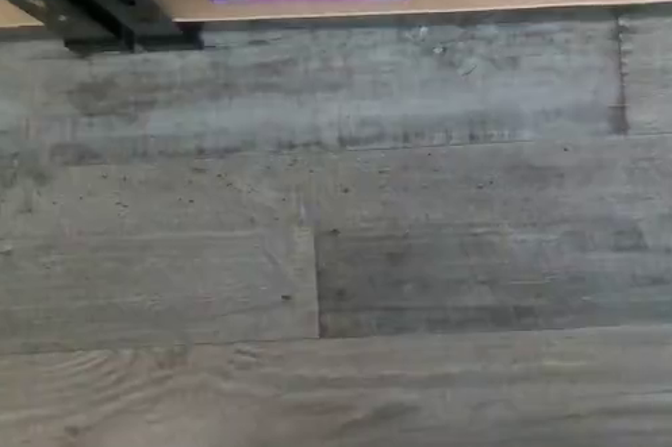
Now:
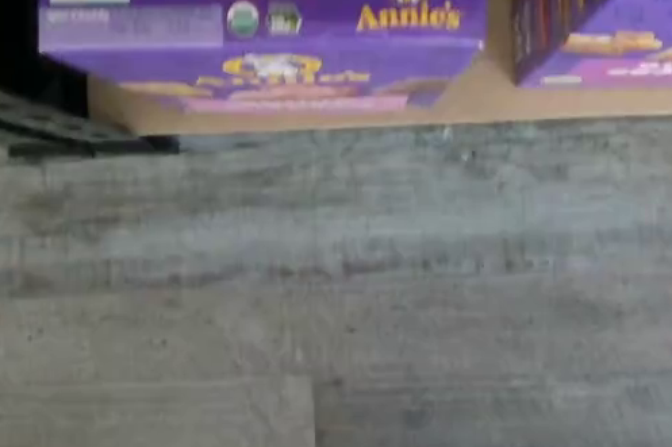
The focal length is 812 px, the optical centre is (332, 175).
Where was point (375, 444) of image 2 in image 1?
[363, 281]
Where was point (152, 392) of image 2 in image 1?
[182, 241]
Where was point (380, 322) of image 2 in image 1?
[368, 183]
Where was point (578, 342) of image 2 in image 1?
[527, 197]
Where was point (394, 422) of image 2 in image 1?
[379, 262]
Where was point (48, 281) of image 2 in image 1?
[95, 152]
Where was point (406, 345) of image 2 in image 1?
[389, 201]
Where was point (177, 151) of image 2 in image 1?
[201, 48]
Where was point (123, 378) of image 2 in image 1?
[158, 230]
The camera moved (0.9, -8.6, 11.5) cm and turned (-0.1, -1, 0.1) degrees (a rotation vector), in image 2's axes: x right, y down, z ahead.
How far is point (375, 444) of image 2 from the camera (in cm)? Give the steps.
Match in image 1: (363, 281)
Lens distortion: small
Corrected for the turn = (363, 281) rotated by (0.1, 1, -0.1) degrees = (377, 280)
Parallax in y = 280 - 444 = -164 px
Pixels from centre = 280 - 175 = 105 px
Depth = (focal length * move down - pixels from centre * move ahead) / parallax = (812 * (-8.6) - 105 * 11.5) / (-164) = (-6983.2 - 1207.5) / (-164) = -8190.7 / (-164) = 49.9 cm
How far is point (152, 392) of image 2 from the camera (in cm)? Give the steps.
Match in image 1: (182, 241)
Lens distortion: small
Corrected for the turn = (182, 241) rotated by (0.1, 1, -0.1) degrees = (197, 240)
Parallax in y = 240 - 392 = -152 px
Pixels from centre = 240 - 175 = 65 px
Depth = (focal length * move down - pixels from centre * move ahead) / parallax = (812 * (-8.6) - 65 * 11.5) / (-152) = (-6983.2 - 747.5) / (-152) = -7730.7 / (-152) = 50.9 cm
